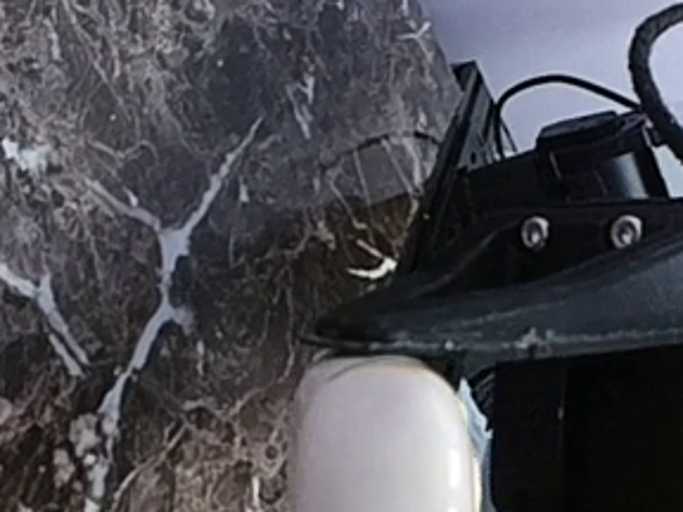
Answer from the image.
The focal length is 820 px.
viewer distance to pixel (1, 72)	23.5 centimeters
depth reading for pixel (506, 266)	15.6 centimeters
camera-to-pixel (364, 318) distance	10.9 centimeters
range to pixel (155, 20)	31.5 centimeters
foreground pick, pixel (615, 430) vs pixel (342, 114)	pixel (615, 430)
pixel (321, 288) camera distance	37.5 centimeters
